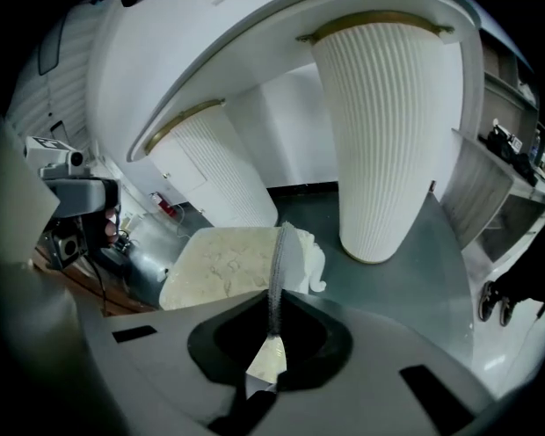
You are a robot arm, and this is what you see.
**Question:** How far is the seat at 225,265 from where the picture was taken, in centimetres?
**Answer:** 23.7 centimetres

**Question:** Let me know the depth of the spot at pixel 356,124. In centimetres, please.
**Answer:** 20.9 centimetres

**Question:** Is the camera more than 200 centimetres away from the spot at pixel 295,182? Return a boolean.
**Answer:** false

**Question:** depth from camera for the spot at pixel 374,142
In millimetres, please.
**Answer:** 205 millimetres

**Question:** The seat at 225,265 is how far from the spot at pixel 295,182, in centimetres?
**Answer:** 82.8 centimetres

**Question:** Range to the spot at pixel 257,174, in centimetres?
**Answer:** 70.7 centimetres

